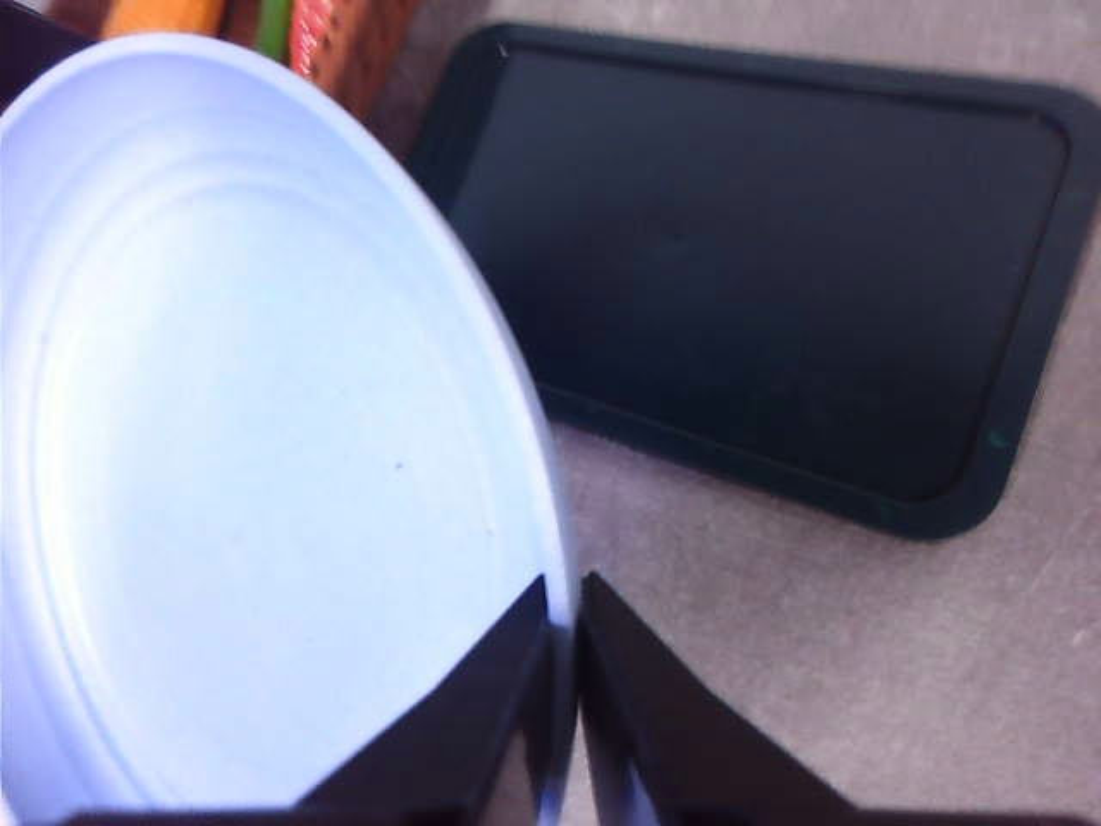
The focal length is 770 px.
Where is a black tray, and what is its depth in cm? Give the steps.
Location: (781, 274)
Endpoints: (424, 131), (1051, 334)
Size in pixels = sqrt((1051 - 424)^2 + (334 - 131)^2) = 659 px
Actual size ≈ 26.9 cm
Depth = focal length * actual size / size in pixels = 770 * 26.9 / 659 = 31.4 cm
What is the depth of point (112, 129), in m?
0.16
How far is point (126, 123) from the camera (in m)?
0.16
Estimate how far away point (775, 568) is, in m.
0.27
